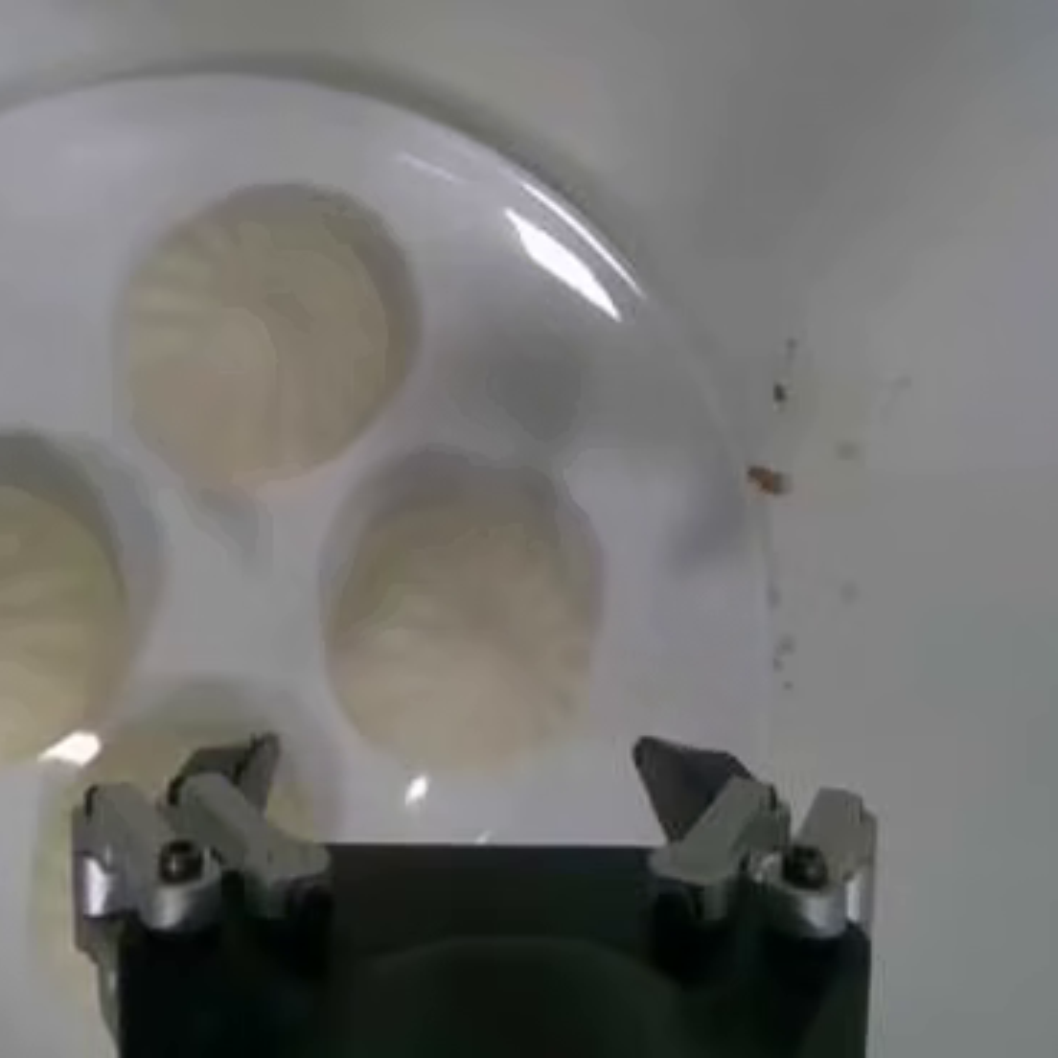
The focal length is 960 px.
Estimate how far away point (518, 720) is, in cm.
29.5
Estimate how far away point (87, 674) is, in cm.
27.5
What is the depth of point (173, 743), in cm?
28.1
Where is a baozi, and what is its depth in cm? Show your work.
Location: (464, 608)
Edge pixels: (451, 499), (469, 769)
Size in pixels = √((469 - 451)² + (769 - 499)²) = 271 px
Actual size ≈ 8.3 cm
Distance = focal length × actual size / size in pixels = 960 × 8.3 / 271 = 29.4 cm
